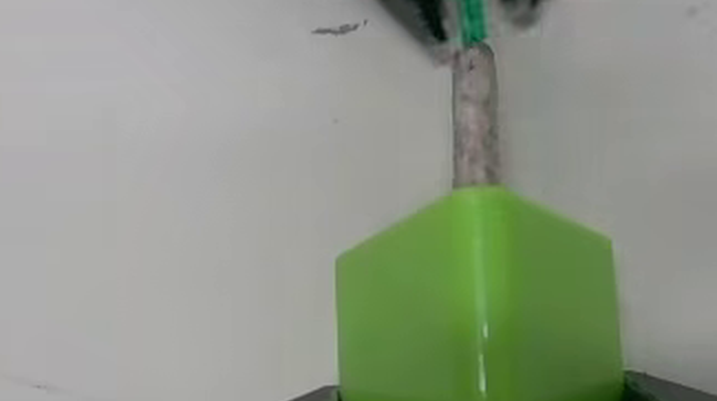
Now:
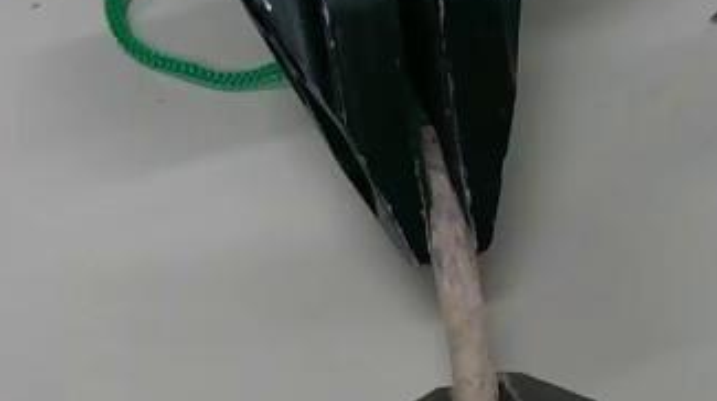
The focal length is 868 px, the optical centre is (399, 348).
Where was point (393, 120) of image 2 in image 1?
moved
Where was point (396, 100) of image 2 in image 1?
moved
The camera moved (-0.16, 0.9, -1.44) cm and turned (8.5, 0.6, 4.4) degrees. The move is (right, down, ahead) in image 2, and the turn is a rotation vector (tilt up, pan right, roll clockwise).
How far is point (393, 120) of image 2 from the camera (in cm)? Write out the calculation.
Match in image 1: it moved, so can't triangulate
Depth by eye ≈ 9.6 cm
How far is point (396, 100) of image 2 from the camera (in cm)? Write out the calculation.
Match in image 1: it moved, so can't triangulate
Depth by eye ≈ 9.6 cm
